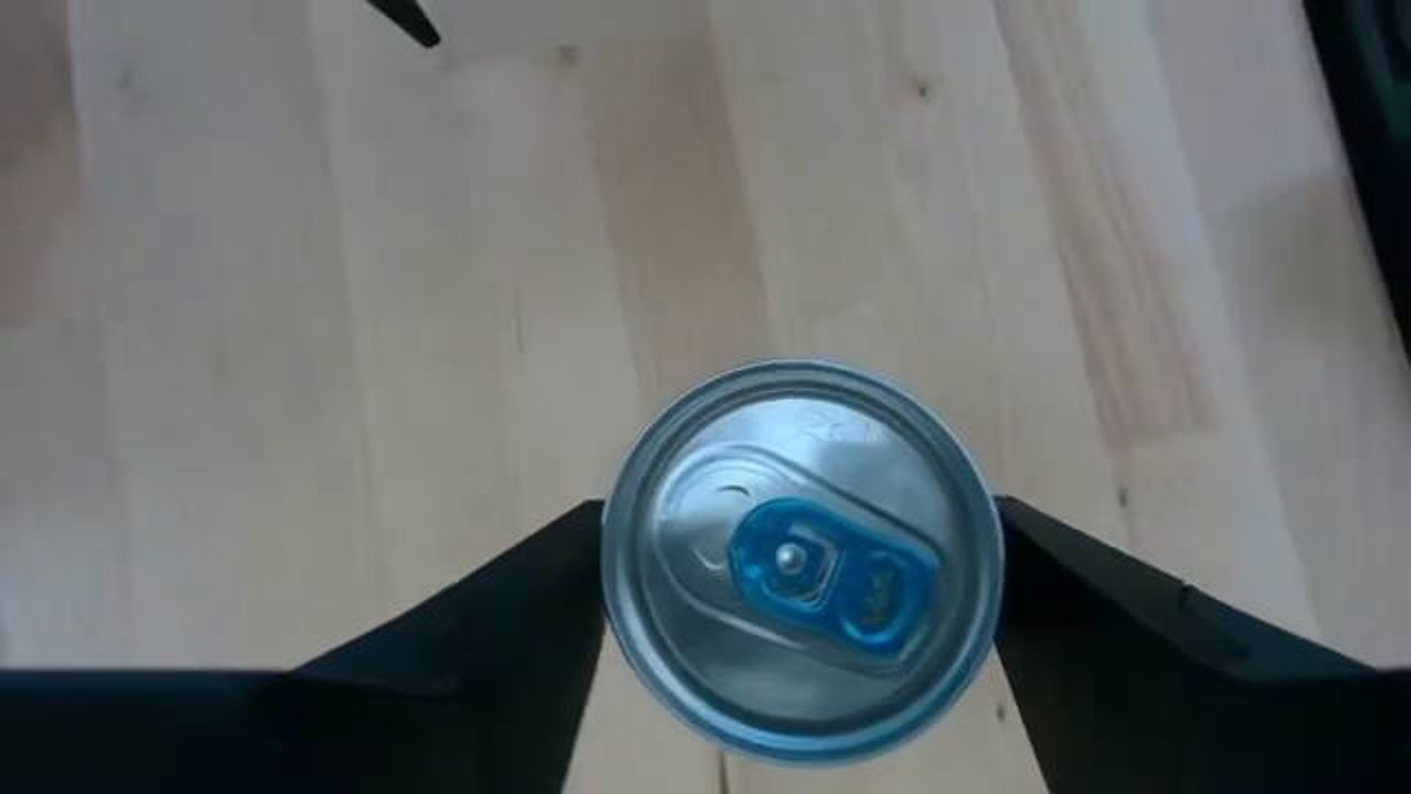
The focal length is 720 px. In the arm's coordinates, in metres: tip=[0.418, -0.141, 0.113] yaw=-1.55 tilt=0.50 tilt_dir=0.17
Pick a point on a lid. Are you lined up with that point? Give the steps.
Lid: at (803, 578)
Going straight down, the gripper lands at: (778, 529)
Gap right in the image ~ 0.003 m
Gap up in the image ~ -0.005 m
Image right, in the arm's axes = (cos(yaw), sin(yaw)) = (cos(-1.55), sin(-1.55)) = (0.021, -1.000)
Image up, in the arm's axes = (-sin(yaw), cos(yaw)) = (1.000, 0.021)
Move = gap right * image right + gap up * image up = 0.003 * (0.021, -1.000) + (-0.005) * (1.000, 0.021) = (-0.005, -0.003) m
New position = tip + move = (0.418, -0.141) + (-0.005, -0.003) = (0.413, -0.144) m
Distance to move = sqrt((-0.005)**2 + (-0.003)**2) = 0.006 m
Lined up (within 0.02 m)? 0.006 < 0.02, so yes
